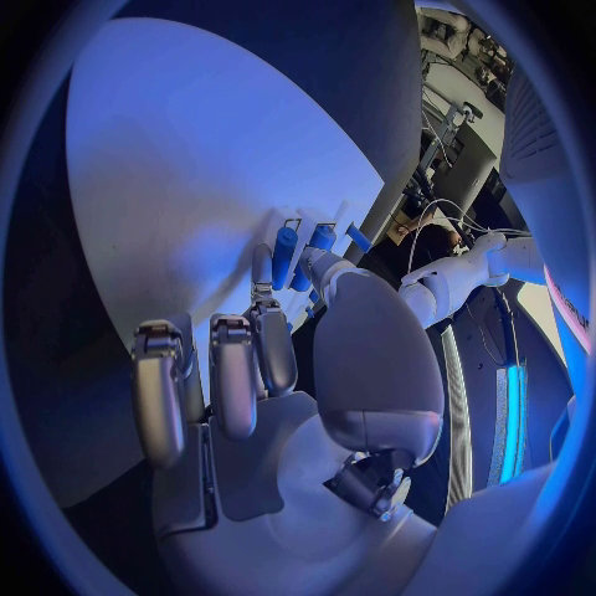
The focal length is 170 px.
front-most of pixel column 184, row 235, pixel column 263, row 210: pixel column 184, row 235
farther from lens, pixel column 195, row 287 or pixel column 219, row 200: pixel column 195, row 287
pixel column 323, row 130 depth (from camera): 0.096 meters
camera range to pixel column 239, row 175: 0.077 meters
